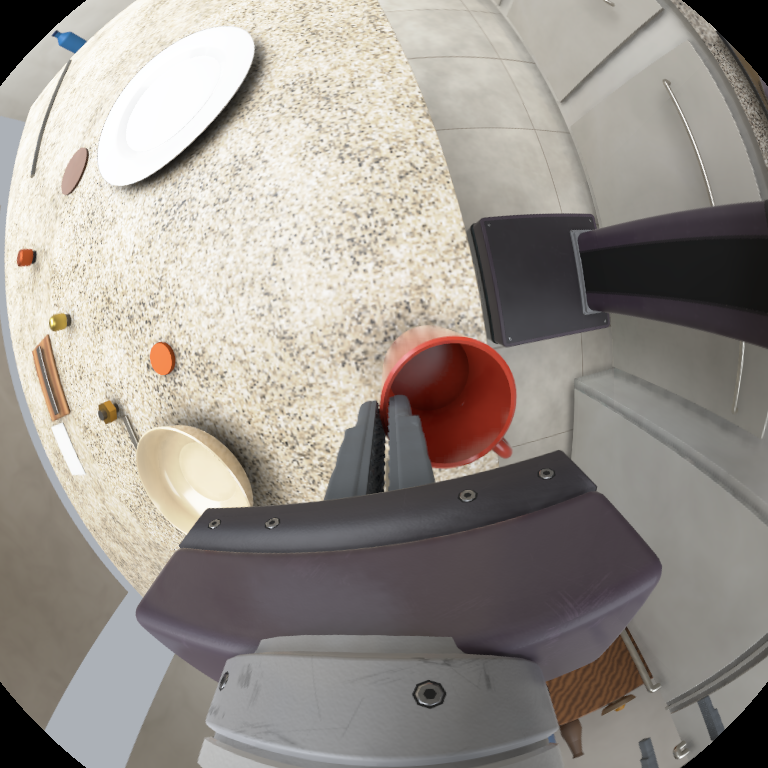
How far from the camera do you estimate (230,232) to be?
25.1cm

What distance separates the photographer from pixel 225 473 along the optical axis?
0.33 meters

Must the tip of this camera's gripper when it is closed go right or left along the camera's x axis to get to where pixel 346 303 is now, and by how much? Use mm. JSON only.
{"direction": "left", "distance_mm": 38}

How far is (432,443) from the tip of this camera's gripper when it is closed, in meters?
0.05

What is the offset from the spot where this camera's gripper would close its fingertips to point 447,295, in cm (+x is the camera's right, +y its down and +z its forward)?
(5.9, -10.5, 8.4)

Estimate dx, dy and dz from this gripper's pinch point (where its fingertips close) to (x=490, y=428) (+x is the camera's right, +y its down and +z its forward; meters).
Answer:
(0.071, 0.010, 0.006)

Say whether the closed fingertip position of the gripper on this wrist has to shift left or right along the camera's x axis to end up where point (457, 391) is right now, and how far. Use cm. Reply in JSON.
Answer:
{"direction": "right", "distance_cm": 6.5}

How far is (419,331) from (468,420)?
79 millimetres

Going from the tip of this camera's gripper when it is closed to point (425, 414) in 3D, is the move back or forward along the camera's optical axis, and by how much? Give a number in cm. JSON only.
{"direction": "forward", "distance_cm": 7.4}

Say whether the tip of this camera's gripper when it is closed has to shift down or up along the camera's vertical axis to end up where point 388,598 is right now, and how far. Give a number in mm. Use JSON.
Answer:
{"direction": "down", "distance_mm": 17}

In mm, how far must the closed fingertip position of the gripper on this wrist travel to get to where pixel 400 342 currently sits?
59

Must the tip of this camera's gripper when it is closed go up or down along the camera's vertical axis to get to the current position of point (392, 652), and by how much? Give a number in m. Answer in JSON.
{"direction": "down", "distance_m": 0.017}

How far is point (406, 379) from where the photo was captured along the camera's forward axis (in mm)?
259

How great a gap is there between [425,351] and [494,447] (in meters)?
0.10

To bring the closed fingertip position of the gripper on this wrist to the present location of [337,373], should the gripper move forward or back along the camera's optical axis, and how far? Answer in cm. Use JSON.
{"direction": "forward", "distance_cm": 10.8}

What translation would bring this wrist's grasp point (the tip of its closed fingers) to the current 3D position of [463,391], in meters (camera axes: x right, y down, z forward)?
(0.070, -0.013, 0.075)

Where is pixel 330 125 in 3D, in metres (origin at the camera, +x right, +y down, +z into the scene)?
(-0.055, -0.267, 0.216)

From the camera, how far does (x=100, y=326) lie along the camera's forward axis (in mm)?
279

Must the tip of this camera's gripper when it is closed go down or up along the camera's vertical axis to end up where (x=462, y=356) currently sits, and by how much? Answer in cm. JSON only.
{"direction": "up", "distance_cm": 4.4}

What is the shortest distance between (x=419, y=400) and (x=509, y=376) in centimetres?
11.0
